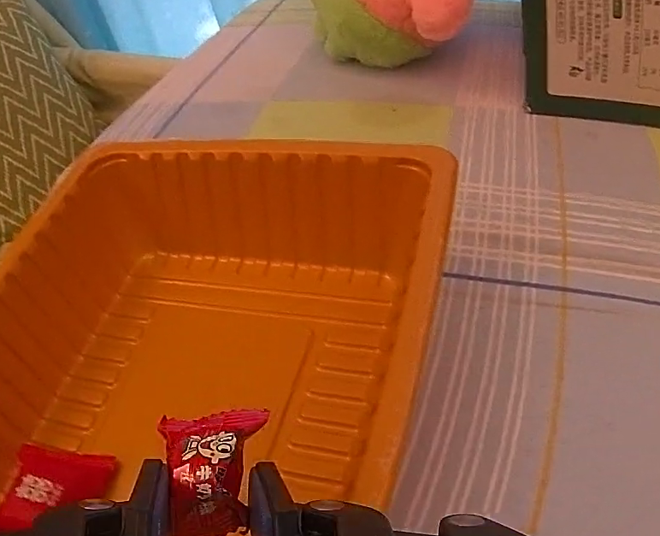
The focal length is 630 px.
> Report the depth value at the tray near column 278, row 151.
33.3 cm
> Point column 292, row 379 vs point column 625, row 73, which is nearer the lens?
point column 292, row 379
> Between point column 304, row 95 and point column 439, row 318, what's closest to the camera?
point column 439, row 318
